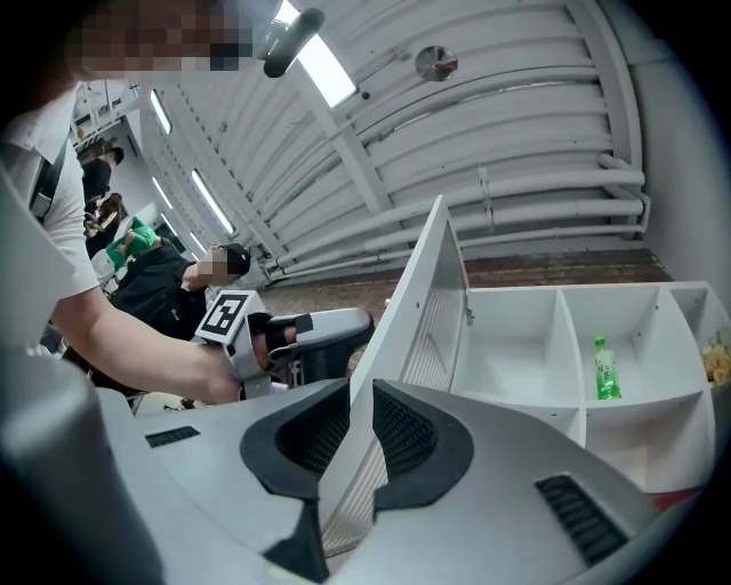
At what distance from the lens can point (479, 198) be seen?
75.4 cm

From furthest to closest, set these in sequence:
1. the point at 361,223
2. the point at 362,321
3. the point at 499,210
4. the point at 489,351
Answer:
the point at 361,223, the point at 499,210, the point at 489,351, the point at 362,321

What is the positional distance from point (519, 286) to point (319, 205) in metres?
1.907

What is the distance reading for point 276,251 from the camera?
2.552 meters

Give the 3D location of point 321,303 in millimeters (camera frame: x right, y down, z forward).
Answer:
(-393, 96, 1601)

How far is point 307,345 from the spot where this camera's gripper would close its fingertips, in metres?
0.064

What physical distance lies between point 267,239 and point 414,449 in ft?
9.667

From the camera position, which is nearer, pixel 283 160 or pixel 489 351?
pixel 489 351

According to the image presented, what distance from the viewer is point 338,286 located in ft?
5.598

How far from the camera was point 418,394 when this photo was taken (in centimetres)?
8.2

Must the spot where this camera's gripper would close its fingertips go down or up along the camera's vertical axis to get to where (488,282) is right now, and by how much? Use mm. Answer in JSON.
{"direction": "up", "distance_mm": 112}

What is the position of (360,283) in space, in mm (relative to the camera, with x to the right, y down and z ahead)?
(-24, -83, 1527)

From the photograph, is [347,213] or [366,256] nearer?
[366,256]

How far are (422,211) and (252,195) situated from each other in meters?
2.401

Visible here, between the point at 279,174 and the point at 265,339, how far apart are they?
7.244ft

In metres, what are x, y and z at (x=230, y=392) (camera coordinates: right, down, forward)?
(-0.131, 0.098, 0.131)

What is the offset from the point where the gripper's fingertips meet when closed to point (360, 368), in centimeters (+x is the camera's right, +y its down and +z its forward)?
(0.5, 0.6, 2.1)

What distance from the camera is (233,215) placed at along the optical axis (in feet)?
7.148

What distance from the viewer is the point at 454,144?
87.2cm

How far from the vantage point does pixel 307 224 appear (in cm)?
204.7

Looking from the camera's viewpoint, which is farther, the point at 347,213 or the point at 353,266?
the point at 353,266

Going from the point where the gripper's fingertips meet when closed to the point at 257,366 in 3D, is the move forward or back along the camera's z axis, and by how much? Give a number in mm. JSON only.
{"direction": "forward", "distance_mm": 20}

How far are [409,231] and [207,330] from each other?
119.4cm

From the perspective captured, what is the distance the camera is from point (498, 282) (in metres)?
0.807

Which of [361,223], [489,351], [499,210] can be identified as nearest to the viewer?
[489,351]

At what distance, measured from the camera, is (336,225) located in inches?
73.90

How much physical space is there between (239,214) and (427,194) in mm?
2575
